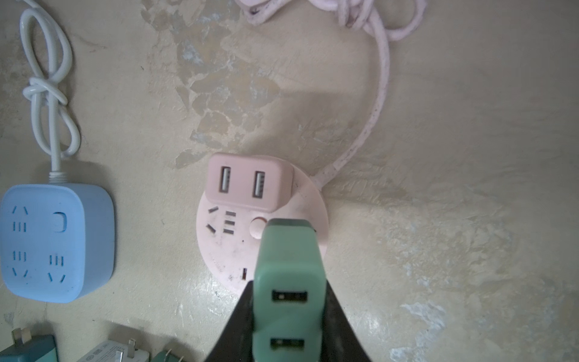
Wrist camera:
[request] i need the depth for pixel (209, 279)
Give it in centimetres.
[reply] 18.7 centimetres from the camera.
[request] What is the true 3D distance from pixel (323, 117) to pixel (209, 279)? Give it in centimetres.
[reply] About 16.9 centimetres.
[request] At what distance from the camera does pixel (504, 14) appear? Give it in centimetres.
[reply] Somewhere near 14.6 centimetres.
